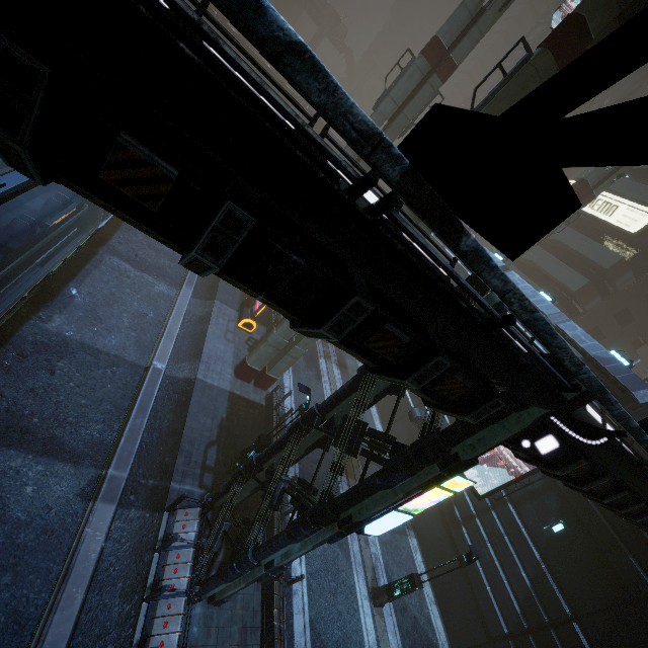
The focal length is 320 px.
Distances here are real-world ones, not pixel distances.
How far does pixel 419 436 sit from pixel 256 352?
11.8 metres

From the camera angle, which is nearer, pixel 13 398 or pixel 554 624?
pixel 13 398

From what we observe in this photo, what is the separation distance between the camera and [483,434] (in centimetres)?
575

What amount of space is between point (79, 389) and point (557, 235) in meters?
42.0

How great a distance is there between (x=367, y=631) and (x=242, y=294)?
64.4 ft

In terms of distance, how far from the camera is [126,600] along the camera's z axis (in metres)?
9.28

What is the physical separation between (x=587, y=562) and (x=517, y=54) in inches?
2932

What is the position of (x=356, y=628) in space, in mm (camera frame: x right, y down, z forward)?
(1308, 12090, 12875)

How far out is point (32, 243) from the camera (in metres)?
11.9

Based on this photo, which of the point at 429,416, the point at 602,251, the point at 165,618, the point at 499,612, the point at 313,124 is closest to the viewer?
the point at 313,124

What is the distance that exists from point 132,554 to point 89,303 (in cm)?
1125

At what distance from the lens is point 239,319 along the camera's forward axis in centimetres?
2083

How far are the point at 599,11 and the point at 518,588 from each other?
21.7 m

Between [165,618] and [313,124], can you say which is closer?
[313,124]

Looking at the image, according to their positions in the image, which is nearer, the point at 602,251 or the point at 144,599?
the point at 144,599

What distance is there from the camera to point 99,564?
32.1 feet

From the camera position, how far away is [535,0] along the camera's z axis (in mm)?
66250

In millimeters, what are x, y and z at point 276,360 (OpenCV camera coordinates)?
(-2518, 1976, 17328)

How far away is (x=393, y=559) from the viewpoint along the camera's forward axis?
16609mm

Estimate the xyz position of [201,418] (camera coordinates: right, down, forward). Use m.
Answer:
(-5.42, 4.20, 14.39)

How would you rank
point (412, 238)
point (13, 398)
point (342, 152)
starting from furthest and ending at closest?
point (13, 398) → point (342, 152) → point (412, 238)

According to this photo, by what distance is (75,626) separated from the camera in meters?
8.23

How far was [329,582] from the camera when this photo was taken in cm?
1337
